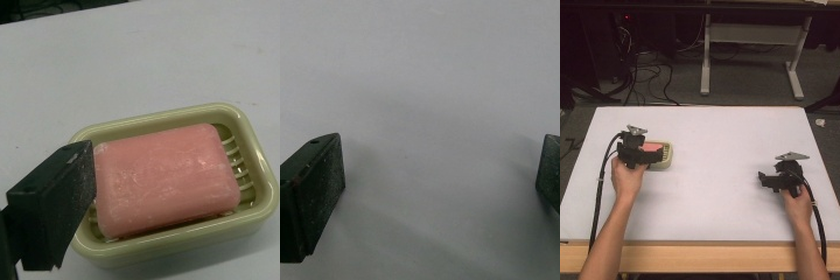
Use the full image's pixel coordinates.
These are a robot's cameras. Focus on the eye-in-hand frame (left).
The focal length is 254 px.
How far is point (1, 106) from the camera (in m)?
0.218
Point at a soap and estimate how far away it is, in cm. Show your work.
Location: (165, 175)
Edge pixels: (153, 133), (173, 226)
Span in the image = √((173 - 153)² + (226 - 133)²) = 95 px
Actual span ≈ 5.4 cm
Depth = focal length × actual span / span in the image = 254 × 5.4 / 95 = 14.4 cm
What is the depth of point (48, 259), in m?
0.065
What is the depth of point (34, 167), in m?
0.189
